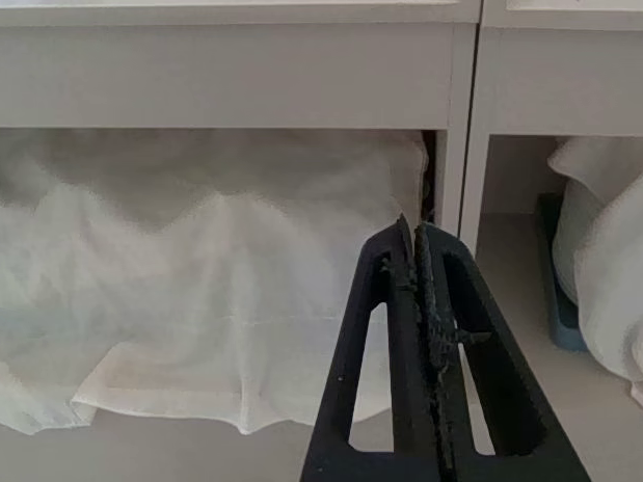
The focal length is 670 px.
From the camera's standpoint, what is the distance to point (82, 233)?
31.39 inches

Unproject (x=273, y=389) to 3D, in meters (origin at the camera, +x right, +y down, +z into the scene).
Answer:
(-0.057, 0.178, 0.811)

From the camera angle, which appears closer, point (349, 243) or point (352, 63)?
point (352, 63)

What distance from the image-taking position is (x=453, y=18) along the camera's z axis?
0.456 m

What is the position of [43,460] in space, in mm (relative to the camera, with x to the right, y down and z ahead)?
(-412, 326, 1008)

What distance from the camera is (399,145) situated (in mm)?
791

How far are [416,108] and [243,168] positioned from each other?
314 millimetres

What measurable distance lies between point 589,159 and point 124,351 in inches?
23.51

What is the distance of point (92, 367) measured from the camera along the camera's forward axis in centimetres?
86.4

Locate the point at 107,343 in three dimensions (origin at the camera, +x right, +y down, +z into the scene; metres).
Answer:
(-0.271, 0.130, 0.870)

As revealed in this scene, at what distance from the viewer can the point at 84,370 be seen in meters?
0.865

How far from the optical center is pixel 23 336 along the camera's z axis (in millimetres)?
880

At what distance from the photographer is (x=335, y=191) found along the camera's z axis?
2.540ft

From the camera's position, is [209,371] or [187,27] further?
[209,371]

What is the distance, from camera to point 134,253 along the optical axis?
792 millimetres

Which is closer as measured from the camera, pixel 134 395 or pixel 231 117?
pixel 231 117

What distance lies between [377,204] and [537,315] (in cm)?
27.6

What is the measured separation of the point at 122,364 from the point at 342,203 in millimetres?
346

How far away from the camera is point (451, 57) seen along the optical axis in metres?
0.482

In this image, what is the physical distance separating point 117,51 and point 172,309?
0.381 meters

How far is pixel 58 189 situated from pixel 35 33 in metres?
0.325
